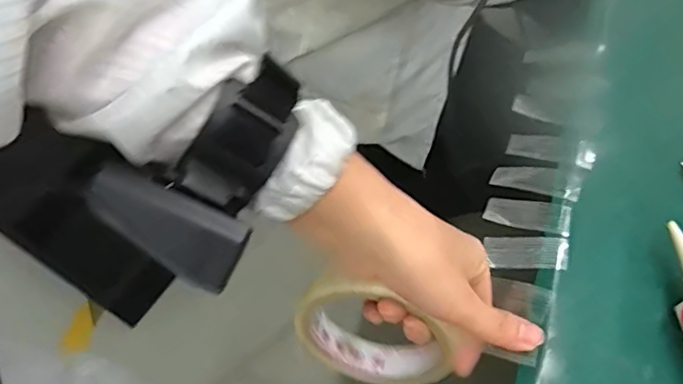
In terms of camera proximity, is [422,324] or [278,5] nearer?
[422,324]

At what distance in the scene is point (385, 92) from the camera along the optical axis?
709 mm

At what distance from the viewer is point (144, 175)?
0.253m

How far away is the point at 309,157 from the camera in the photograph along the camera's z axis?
24.4 cm

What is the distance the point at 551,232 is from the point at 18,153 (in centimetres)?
117.7

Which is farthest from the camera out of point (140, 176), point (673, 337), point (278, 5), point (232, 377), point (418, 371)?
point (232, 377)

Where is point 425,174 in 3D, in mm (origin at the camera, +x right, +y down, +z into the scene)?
(126, -27, 850)

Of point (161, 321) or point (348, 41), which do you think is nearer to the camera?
point (348, 41)

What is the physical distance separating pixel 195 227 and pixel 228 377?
826 millimetres

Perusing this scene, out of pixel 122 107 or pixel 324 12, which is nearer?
pixel 122 107

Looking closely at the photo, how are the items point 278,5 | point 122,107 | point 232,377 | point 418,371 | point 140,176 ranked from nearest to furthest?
point 122,107
point 140,176
point 418,371
point 278,5
point 232,377

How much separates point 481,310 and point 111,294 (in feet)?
3.004

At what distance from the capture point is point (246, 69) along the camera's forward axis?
240mm

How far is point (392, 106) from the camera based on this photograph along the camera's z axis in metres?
0.711

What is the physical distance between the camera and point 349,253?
0.275 m

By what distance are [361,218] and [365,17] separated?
468mm

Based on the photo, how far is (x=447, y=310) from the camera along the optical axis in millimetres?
282

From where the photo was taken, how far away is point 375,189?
25.6cm

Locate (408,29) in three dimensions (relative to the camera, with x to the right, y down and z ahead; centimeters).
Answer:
(8.0, -19.3, 67.0)

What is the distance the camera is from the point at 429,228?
27.0cm

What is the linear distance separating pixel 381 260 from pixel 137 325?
2.990ft

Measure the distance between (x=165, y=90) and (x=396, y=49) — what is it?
0.505 meters

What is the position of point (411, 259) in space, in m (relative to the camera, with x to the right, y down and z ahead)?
(0.033, 0.032, 0.265)
